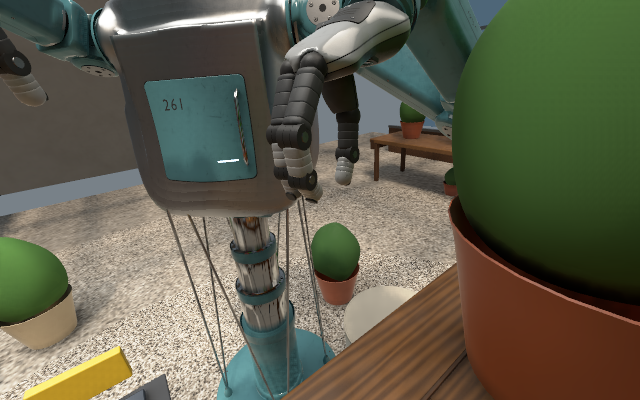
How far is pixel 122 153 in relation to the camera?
4.847 meters

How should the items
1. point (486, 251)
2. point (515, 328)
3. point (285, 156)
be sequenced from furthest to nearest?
point (486, 251) > point (515, 328) > point (285, 156)

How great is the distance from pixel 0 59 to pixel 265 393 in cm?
104.0

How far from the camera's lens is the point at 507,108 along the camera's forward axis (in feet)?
0.644

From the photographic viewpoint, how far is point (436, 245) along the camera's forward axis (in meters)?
2.129

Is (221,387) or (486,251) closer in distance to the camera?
(486,251)

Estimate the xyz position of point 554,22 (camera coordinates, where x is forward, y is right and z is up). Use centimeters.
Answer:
(17.1, 14.9, 11.3)

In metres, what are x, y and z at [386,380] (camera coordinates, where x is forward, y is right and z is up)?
(0.362, 0.089, -0.242)

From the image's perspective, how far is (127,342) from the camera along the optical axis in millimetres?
1490

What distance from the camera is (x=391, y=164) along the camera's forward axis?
4.174 m

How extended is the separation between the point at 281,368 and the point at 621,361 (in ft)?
2.812

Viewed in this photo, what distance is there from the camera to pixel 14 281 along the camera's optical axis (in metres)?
1.297

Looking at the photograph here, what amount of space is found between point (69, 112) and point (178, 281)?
426.9 cm

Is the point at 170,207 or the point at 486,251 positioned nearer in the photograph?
the point at 486,251

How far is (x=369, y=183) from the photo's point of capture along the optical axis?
3486 mm

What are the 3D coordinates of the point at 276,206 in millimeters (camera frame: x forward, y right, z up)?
(551, -89, -13)

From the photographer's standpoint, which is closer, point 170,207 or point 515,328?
point 515,328

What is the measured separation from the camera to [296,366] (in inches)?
36.08

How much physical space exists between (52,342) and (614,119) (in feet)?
7.478

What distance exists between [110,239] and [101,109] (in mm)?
3158

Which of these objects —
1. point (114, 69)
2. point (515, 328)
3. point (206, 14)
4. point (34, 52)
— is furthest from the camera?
point (34, 52)

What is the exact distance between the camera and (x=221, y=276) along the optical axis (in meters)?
1.960

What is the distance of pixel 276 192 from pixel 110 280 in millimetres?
2164
